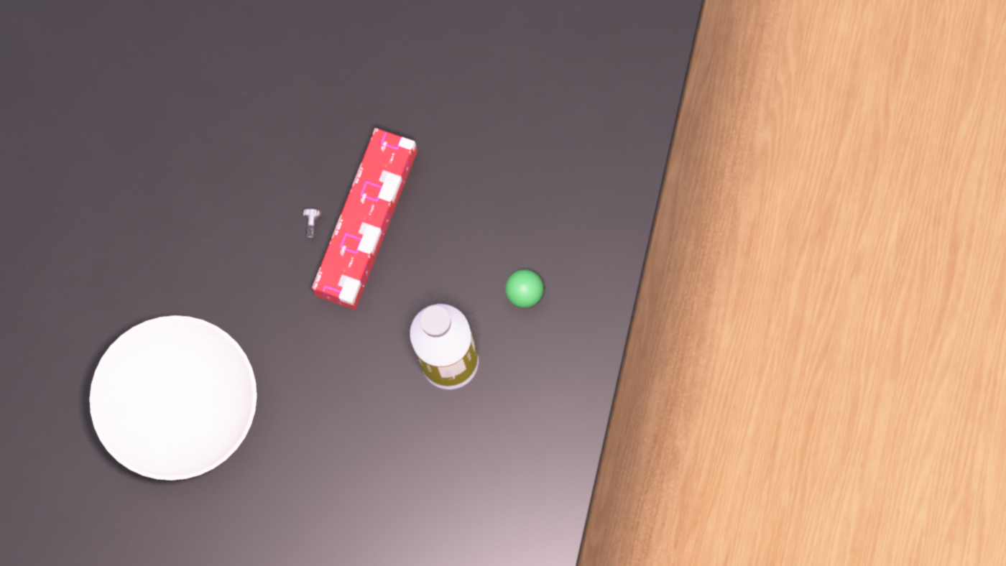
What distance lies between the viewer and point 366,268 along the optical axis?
4.07 meters

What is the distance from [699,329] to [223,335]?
37.44 inches

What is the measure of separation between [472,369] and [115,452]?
1.247ft

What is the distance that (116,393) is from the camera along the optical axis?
13.337 ft

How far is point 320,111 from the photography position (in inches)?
163.18

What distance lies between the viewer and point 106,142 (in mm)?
4152

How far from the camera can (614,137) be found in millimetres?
4117

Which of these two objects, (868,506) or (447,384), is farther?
(868,506)

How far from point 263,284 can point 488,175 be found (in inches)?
10.41

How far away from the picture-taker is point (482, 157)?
4.12m

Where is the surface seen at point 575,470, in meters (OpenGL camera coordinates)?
(0.076, -0.194, -4.034)

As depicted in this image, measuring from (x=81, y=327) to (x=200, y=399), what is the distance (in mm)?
151

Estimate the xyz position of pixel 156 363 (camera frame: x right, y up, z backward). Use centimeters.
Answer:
(-36.5, -8.5, -408.2)

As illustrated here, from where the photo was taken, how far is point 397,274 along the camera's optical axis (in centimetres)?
409.6

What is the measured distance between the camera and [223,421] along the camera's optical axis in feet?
13.33

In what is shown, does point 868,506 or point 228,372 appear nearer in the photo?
point 228,372

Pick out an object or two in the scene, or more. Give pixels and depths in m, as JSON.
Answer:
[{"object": "bowl", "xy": [173, 397], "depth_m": 4.076}, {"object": "box", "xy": [365, 218], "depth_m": 4.075}]
